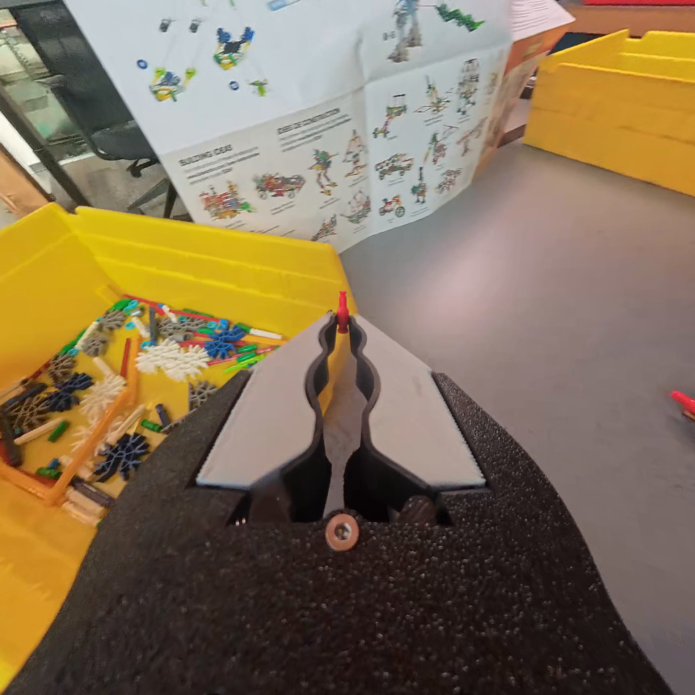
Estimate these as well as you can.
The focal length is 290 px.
Which one's further back, the folded instruction sheet near (320, 123) or the point at (655, 690)?
A) the folded instruction sheet near (320, 123)
B) the point at (655, 690)
Answer: A) the folded instruction sheet near (320, 123)
Which is closer to where the photo was taken from, the short red rod near (342, 312) or the point at (688, 261)?
A) the short red rod near (342, 312)
B) the point at (688, 261)
Answer: A) the short red rod near (342, 312)
At what distance from the camera does the point at (271, 485) appear?
Answer: 6 cm.
What's the difference between how far the point at (434, 212) is and how far the point at (117, 296) is from the camera?
A) 4 cm
B) 7 cm
Answer: B) 7 cm
Measure how far the short red rod near (342, 312) and the folded instruction sheet near (320, 123) are from each other.
A) 9 cm
B) 20 cm
Answer: B) 20 cm
